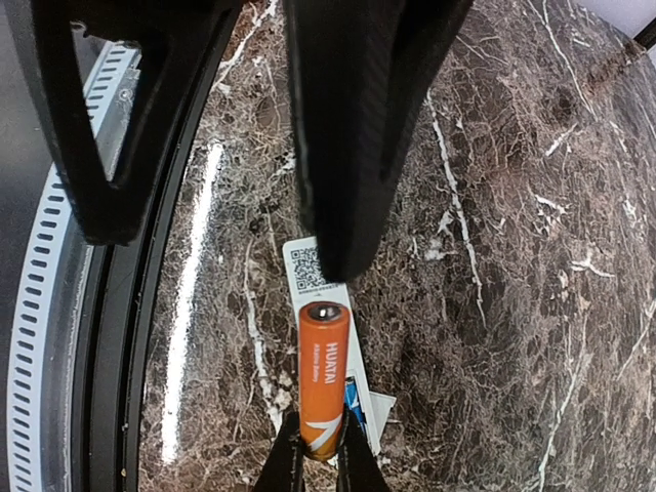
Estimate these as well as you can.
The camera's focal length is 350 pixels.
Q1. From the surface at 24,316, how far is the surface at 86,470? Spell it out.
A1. Five inches

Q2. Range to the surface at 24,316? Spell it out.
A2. Eight inches

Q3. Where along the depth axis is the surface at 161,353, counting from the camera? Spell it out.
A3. Nine inches

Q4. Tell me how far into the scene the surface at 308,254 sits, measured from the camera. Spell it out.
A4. Nine inches

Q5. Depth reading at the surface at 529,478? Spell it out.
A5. Nine inches

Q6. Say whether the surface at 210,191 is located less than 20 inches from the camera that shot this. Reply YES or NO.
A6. YES

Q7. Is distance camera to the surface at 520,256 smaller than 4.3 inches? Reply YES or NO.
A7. NO

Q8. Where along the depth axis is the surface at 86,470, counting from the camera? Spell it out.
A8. Seven inches

